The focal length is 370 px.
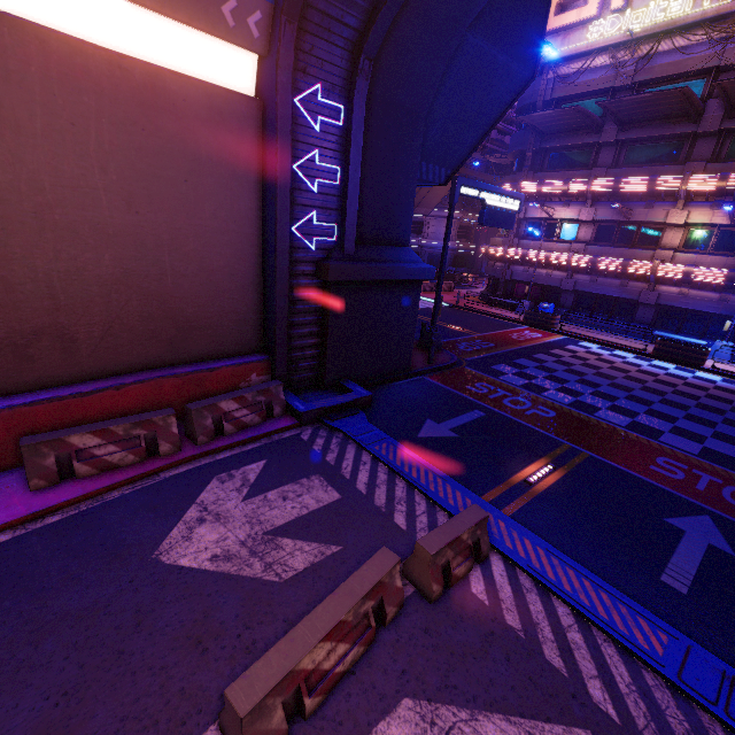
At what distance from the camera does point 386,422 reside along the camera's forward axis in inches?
413

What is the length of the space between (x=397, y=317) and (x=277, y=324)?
445 cm

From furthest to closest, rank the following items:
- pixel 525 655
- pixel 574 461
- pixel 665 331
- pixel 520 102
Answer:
pixel 520 102, pixel 665 331, pixel 574 461, pixel 525 655

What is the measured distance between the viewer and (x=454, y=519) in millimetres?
5930

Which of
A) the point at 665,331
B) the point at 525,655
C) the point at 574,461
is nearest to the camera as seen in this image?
the point at 525,655

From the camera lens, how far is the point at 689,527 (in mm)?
7484

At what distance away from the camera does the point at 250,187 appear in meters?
9.20

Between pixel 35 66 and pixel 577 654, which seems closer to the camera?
pixel 577 654

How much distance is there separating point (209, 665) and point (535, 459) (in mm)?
7997

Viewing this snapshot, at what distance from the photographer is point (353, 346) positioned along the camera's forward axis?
38.8ft

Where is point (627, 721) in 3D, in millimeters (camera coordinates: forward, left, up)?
(4262, -3016, -4109)

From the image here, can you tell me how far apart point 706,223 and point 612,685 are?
84.3 ft

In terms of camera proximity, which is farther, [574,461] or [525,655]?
[574,461]

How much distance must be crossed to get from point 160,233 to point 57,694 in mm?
7886

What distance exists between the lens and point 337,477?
7.98 metres

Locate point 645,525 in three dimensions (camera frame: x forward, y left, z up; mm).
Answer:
(7426, -5627, -3191)

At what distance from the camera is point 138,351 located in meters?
8.66

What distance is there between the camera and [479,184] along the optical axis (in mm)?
15547

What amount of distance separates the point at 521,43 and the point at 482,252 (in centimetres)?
2007

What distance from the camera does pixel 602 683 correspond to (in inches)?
182

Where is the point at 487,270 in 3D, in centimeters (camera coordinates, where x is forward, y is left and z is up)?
(3206, -1047, 847)

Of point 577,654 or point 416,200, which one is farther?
point 416,200

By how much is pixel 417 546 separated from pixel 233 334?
7351 mm
